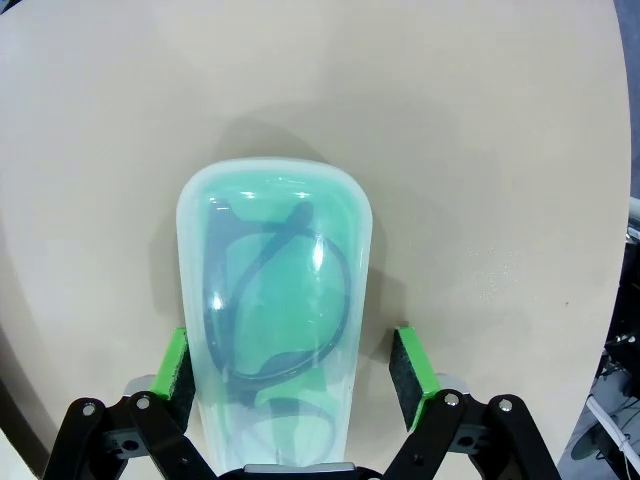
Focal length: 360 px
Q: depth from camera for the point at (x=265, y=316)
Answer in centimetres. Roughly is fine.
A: 12 cm
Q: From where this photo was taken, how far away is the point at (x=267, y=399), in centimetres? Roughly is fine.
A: 13 cm
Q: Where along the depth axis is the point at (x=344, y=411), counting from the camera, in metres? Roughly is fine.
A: 0.13 m
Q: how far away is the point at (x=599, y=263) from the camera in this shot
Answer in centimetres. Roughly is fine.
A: 15 cm
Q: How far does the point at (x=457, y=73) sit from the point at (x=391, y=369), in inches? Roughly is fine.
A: 5 in
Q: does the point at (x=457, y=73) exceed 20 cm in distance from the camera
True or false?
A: false
